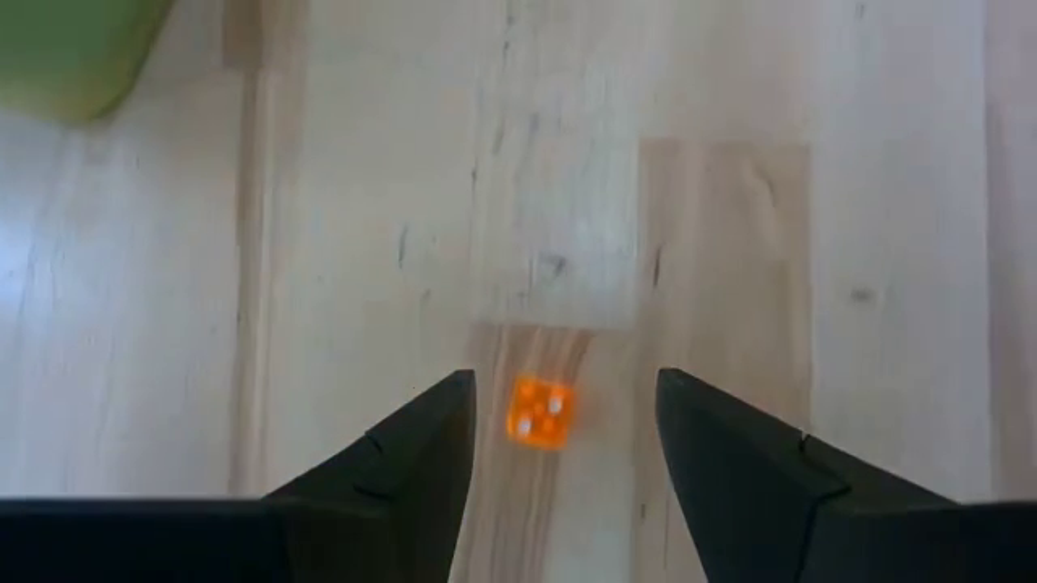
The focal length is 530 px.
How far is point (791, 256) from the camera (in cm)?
13.1
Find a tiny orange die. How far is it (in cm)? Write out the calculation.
Location: (540, 412)
Opposite edges: (534, 447), (545, 381)
Size in pixels = √((545 − 534)² + (447 − 381)²) = 67 px
Actual size ≈ 1.5 cm
Distance from the camera = focal length × actual size ÷ size in pixels = 530 × 1.5 ÷ 67 = 11.9 cm
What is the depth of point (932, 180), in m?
0.13
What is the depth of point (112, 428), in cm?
13.2
